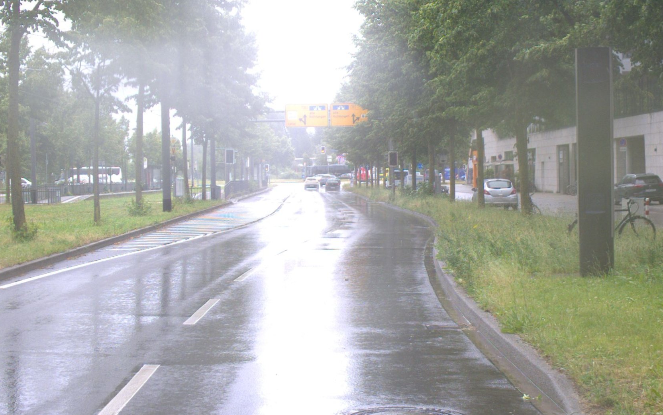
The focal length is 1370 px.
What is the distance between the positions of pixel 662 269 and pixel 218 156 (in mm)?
61914

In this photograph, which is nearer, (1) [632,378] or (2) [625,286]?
(1) [632,378]

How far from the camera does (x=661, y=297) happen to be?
579 inches

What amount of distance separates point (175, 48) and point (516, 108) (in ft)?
41.0

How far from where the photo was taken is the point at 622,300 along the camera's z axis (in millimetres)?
14212

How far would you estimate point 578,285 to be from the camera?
52.0 ft

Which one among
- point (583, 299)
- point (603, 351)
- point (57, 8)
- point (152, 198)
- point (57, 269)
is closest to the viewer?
point (603, 351)

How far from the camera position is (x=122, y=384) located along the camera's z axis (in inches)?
391

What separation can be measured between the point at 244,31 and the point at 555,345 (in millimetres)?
46525

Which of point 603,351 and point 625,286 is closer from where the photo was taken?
point 603,351

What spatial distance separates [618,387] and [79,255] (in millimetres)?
17439

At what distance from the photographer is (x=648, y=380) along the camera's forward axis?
9.15m

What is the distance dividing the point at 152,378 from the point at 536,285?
687 cm

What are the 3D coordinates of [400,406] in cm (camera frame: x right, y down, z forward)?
(45, 129, 893)

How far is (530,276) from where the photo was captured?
17.3 metres

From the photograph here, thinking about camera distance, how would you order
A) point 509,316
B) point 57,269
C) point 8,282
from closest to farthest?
point 509,316
point 8,282
point 57,269

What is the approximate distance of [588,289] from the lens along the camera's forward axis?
15231 mm

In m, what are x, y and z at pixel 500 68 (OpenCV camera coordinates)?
(4.84, -3.95, 39.07)

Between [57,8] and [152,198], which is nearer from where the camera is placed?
[57,8]

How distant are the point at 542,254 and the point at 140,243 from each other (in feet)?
41.5

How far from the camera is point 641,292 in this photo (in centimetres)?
1527

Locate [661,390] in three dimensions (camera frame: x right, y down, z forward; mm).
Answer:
(2091, 1150, 8655)

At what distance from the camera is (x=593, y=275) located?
667 inches
